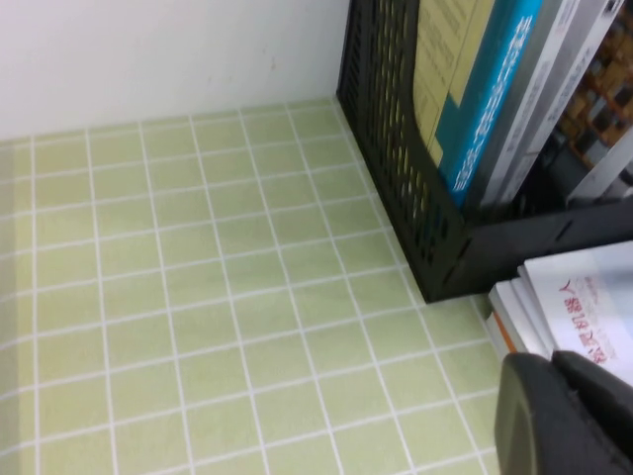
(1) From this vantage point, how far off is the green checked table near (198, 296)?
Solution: The range from the camera to the green checked table near (198, 296) is 0.492 m.
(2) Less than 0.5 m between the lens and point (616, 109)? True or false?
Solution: True.
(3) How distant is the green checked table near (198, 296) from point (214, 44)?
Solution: The real-world distance between point (214, 44) and the green checked table near (198, 296) is approximately 0.239 m.
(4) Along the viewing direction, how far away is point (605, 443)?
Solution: Measured from the camera, point (605, 443) is 0.082 m away.
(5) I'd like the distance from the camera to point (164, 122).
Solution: The z-distance from the camera to point (164, 122) is 0.610 m.
